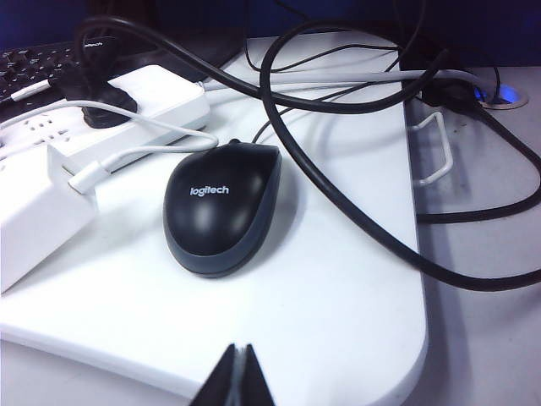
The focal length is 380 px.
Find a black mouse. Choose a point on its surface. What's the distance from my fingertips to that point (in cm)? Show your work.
Where the fingertips would meet: at (239, 351), depth ≈ 9.6 cm
Black mouse: at (221, 207), depth ≈ 18.7 cm
Forward = object depth - fingertip depth = 18.7 - 9.6 = 9.1 cm
Right of the fingertips ≈ -1.7 cm
Down from the fingertips ≈ -3.4 cm
Distance = √(forward² + right² + down²) = √(9.1² + (-1.7)² + (-3.4)²) = 9.9 cm
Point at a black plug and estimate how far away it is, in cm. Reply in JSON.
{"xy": [108, 117], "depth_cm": 26.7}
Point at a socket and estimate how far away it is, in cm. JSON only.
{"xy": [161, 96], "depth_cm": 29.8}
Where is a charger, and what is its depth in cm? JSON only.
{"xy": [38, 220], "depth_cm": 18.7}
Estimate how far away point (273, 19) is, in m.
0.499
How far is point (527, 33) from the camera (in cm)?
46.4
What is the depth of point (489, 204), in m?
0.299
